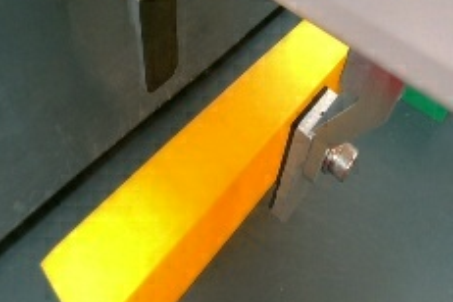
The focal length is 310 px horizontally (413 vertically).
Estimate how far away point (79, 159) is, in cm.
18.8
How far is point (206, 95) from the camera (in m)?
0.233
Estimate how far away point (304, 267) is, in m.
0.160
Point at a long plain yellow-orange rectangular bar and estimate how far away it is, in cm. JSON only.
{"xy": [124, 267], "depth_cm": 12.4}
